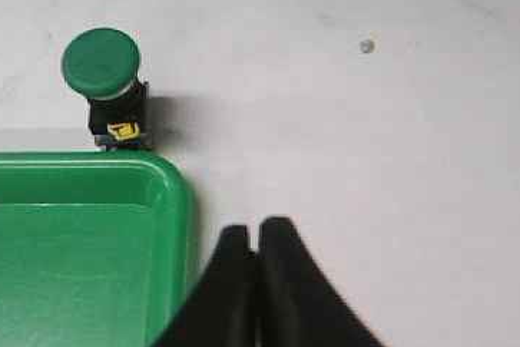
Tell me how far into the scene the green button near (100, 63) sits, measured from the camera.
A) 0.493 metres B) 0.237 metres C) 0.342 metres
C
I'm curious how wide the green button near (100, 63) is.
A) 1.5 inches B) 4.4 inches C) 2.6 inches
A
